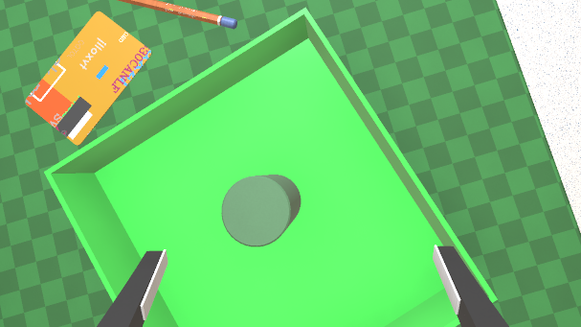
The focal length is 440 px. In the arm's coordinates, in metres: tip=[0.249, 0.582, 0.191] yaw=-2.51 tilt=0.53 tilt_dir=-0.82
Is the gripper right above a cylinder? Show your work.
Cylinder: pixel (260, 209)
Spot straight below the gripper: (316, 212)
Gap right in the image ≈ -0.025 m
Gap up in the image ≈ 0.010 m
Image right, in the arm's axes = (cos(yaw), sin(yaw)) = (cos(-2.51), sin(-2.51)) = (-0.807, -0.590)
Image up, in the arm's axes = (-sin(yaw), cos(yaw)) = (0.590, -0.807)
Move = gap right · image right + gap up · image up = -0.025 · (-0.807, -0.590) + 0.010 · (0.590, -0.807) = (0.026, 0.007) m
Target = tip + move = (0.249, 0.582) + (0.026, 0.007) = (0.275, 0.589) m
Distance to move = √(0.026² + 0.007²) = 0.027 m
Lined up (within 0.02 m)? 0.027 ≥ 0.02, so no
